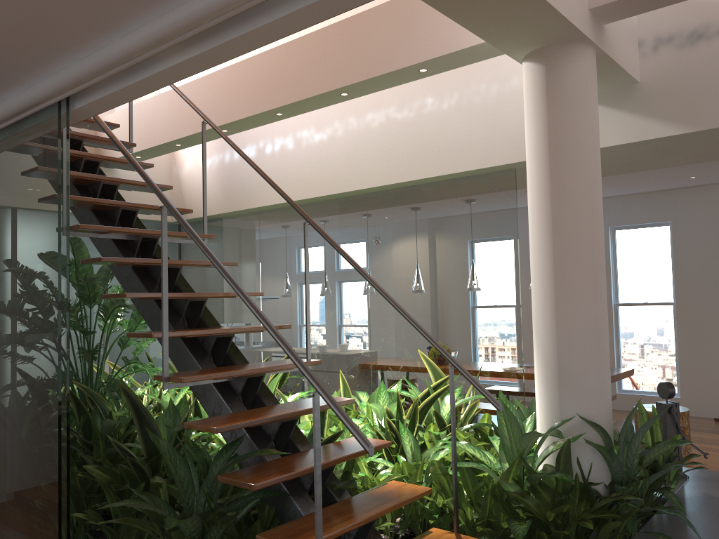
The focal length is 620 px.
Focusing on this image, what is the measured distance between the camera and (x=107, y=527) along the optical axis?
8.48 ft

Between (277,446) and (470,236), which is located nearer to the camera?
(277,446)

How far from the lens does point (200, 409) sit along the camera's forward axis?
12.6 feet

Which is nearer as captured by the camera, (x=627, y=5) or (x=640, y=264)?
(x=627, y=5)

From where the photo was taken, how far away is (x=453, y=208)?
4187 millimetres

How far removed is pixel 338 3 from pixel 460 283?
2.67 m

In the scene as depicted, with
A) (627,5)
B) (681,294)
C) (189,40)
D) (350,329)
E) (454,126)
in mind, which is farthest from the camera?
(681,294)

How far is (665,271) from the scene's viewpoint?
7.69 metres

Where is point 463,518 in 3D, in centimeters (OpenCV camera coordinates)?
(43, 103, 258)

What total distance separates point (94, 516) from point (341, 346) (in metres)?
2.33

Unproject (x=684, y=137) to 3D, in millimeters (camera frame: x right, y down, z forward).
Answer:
(1694, -689, 3241)

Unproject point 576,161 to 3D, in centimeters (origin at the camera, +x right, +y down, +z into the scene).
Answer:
(95, -47, 272)

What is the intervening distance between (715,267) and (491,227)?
15.2 ft

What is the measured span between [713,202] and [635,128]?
477 cm

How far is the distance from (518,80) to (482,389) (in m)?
2.15

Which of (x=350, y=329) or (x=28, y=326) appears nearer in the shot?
(x=28, y=326)

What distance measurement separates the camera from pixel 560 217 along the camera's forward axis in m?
2.72

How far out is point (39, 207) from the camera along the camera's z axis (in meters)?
2.59

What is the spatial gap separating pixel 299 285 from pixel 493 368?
1824 mm

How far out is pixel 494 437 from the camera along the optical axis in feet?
9.40

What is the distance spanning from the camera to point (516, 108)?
3.75 meters

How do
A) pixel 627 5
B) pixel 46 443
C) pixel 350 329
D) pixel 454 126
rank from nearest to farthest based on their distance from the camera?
pixel 46 443, pixel 627 5, pixel 454 126, pixel 350 329

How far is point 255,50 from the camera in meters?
5.28
